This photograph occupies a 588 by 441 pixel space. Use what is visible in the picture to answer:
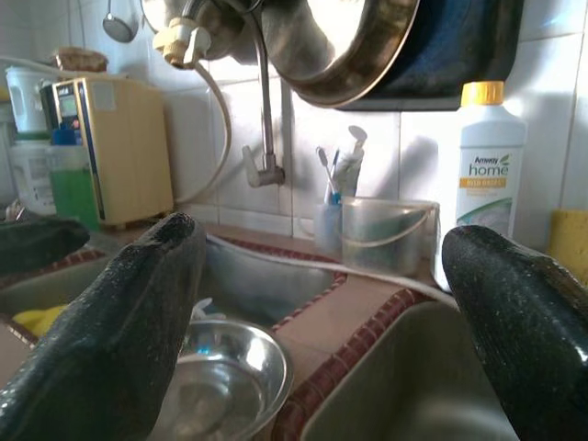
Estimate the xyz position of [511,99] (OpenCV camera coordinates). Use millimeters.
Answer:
(256, -137, 436)

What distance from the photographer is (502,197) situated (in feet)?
1.26

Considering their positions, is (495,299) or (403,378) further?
(403,378)

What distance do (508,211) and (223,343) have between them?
1.037ft

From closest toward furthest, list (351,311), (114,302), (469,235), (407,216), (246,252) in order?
(114,302)
(469,235)
(351,311)
(407,216)
(246,252)

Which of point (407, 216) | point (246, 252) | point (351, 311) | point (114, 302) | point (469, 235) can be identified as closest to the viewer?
point (114, 302)

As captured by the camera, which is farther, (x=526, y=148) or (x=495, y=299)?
(x=526, y=148)

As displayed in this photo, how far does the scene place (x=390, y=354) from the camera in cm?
38.3

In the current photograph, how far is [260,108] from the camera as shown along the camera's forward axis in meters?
0.66

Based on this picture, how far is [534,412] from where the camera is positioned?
65mm

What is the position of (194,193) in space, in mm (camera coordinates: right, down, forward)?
(-215, -47, 795)

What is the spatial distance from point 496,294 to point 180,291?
0.216 ft

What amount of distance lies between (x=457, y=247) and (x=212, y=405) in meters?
0.23

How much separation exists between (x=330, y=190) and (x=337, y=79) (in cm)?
14.8

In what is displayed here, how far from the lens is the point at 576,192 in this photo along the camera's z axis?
0.42m

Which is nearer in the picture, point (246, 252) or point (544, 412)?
point (544, 412)

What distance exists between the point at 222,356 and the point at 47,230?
15.3 cm

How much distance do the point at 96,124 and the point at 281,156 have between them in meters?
0.34

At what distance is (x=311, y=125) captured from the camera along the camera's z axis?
1.978 ft

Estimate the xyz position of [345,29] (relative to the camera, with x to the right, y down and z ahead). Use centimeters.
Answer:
(6.1, -21.9, 43.6)

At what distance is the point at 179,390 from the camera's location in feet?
0.89

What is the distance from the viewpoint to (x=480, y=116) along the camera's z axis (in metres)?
0.38

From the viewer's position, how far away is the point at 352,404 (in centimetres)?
31.2
